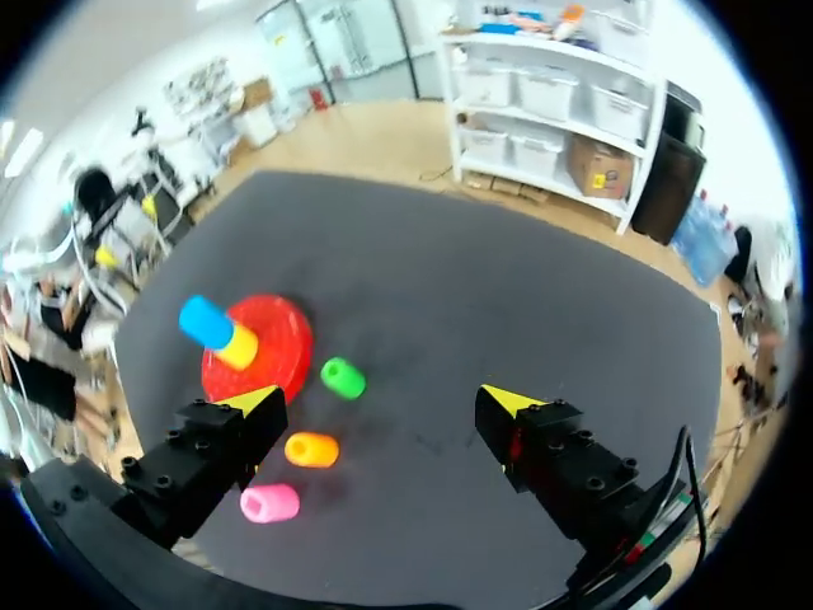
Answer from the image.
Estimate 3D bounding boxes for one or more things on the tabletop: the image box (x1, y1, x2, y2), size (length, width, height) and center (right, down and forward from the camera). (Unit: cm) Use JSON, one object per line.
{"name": "orange cylinder", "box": [285, 432, 339, 468], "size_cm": [3.2, 3.1, 5.5], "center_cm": [-8.3, 13.8, 21.6]}
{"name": "green cylinder", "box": [320, 357, 366, 400], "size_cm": [5.0, 2.7, 5.4], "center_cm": [-6.7, 7.8, 25.1]}

